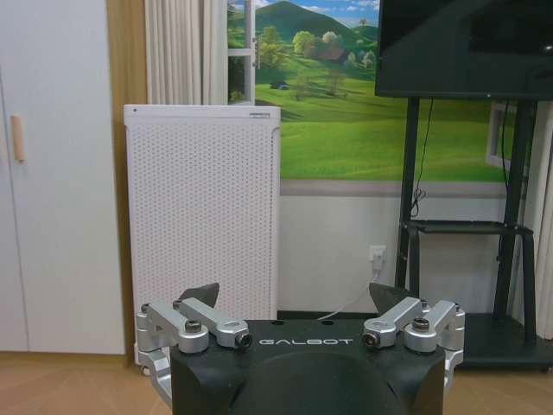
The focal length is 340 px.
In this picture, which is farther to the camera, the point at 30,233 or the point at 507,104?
the point at 507,104

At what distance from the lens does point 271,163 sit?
1223 mm

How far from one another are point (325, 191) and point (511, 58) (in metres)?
0.960

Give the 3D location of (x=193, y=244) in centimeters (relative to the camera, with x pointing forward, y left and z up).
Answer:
(127.1, 31.1, -12.0)

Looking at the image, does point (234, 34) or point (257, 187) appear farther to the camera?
point (234, 34)

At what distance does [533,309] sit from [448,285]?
1.240 ft

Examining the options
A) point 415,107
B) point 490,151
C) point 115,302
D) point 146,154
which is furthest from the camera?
point 490,151

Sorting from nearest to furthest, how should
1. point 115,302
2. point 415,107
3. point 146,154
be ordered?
point 146,154
point 115,302
point 415,107

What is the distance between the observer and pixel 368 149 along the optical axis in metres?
1.709

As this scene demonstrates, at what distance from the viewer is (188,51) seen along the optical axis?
151.7cm

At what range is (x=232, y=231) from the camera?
125.9cm

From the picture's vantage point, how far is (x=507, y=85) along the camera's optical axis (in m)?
1.411

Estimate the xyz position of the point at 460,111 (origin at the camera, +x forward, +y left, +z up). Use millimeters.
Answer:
(1665, -895, 491)

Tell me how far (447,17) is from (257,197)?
1053 mm

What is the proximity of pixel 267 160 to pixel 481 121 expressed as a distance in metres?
1.163

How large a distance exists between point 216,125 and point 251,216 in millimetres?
345

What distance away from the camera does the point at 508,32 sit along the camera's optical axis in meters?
1.371

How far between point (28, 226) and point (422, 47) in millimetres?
1711

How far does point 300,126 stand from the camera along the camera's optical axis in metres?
1.704

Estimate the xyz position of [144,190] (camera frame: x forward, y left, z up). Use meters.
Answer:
(1.245, 0.486, 0.078)

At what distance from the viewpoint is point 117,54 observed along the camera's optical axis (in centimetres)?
127.6

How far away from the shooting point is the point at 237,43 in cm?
165.4

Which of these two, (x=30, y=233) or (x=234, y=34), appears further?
(x=234, y=34)
